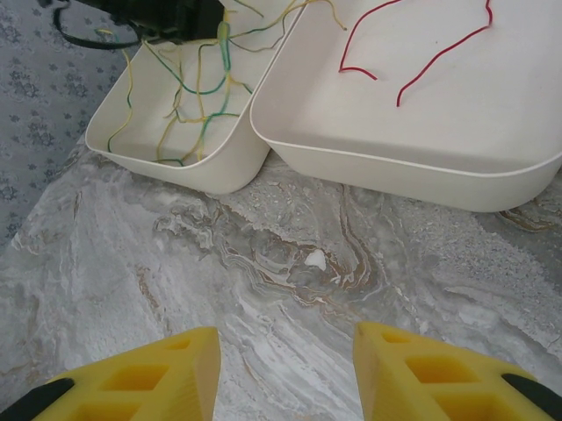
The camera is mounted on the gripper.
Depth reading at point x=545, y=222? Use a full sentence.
The distance from the camera to point x=545, y=222 is 9.9 inches.
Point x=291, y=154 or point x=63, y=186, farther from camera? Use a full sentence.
Of the pair point x=291, y=154 and point x=63, y=186, the one farther out is point x=63, y=186.
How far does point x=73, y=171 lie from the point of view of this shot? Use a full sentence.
From the viewpoint of this photo, point x=73, y=171 is 22.6 inches away.
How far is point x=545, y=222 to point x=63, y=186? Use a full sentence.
The direct distance between point x=545, y=222 and point x=63, y=186 works out to 25.3 inches.
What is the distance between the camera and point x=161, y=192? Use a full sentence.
The photo places point x=161, y=192 at a depth of 17.8 inches.
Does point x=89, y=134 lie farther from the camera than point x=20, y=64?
no
